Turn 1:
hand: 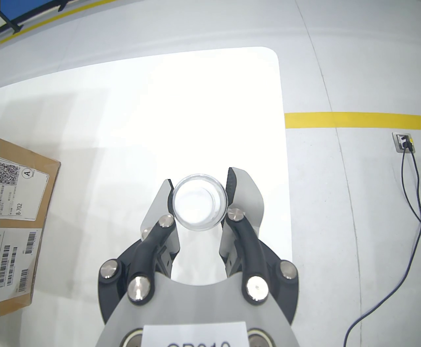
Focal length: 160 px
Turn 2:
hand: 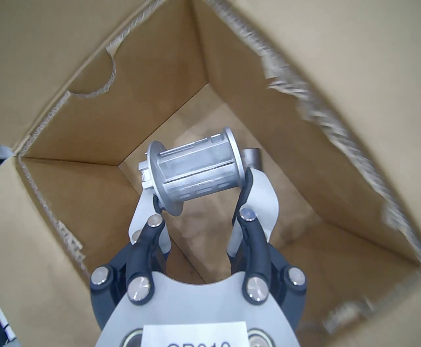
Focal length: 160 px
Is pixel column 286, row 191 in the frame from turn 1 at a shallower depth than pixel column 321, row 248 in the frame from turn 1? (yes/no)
yes
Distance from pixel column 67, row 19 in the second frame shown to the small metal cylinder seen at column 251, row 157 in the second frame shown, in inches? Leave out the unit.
9.3
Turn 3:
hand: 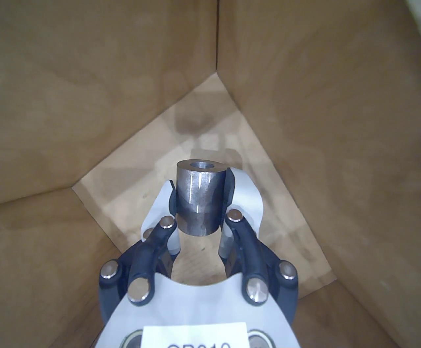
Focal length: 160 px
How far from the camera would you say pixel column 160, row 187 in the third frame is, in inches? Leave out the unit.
7.4
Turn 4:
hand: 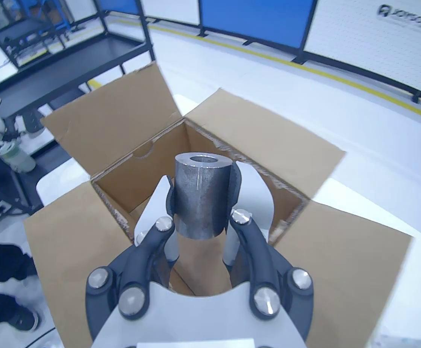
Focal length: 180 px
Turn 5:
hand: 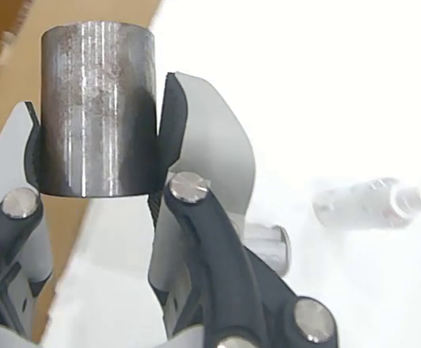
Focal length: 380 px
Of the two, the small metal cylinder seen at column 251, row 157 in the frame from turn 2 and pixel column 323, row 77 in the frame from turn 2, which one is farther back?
small metal cylinder seen at column 251, row 157 in the frame from turn 2
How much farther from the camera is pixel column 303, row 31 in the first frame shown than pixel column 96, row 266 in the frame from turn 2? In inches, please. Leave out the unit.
35.8
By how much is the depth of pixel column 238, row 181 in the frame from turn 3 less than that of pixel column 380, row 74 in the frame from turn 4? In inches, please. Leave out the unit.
59.2
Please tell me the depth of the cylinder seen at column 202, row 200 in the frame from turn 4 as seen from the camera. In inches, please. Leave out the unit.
4.4
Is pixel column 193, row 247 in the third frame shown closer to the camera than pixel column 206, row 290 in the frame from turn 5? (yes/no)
no
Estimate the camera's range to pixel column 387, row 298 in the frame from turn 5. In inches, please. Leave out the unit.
16.8
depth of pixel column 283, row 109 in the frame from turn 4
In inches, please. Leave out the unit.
61.8
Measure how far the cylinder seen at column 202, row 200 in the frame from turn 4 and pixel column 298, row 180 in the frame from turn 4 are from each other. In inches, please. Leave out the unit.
9.1
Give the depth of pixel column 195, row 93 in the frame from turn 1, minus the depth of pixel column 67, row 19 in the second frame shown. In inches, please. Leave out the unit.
6.4
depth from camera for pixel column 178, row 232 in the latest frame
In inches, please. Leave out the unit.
3.4
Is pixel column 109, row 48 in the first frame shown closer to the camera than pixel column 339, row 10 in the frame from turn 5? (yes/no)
no
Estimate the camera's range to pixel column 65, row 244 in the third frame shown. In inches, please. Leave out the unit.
6.0
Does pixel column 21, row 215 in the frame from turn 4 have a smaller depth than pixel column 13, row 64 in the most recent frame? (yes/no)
no
